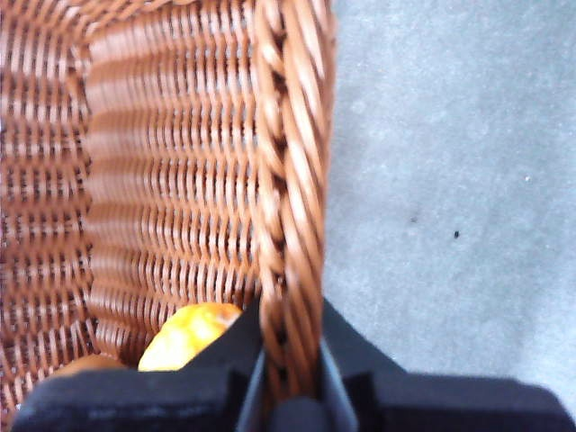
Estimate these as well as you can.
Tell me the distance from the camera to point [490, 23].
The photo places point [490, 23] at a depth of 23.5 cm.

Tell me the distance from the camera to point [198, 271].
The photo places point [198, 271] at a depth of 17.9 cm.

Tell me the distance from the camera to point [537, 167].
The photo places point [537, 167] at a depth of 21.2 cm.

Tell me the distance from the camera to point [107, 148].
The photo places point [107, 148] at a depth of 21.2 cm.

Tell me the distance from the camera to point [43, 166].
The photo places point [43, 166] at a depth of 21.2 cm.

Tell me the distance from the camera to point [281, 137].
The photo places point [281, 137] at a depth of 8.7 cm.

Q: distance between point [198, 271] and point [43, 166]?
The distance separating point [198, 271] and point [43, 166] is roughly 10.6 cm.

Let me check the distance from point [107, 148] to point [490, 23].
Between point [107, 148] and point [490, 23], the distance is 22.5 cm.

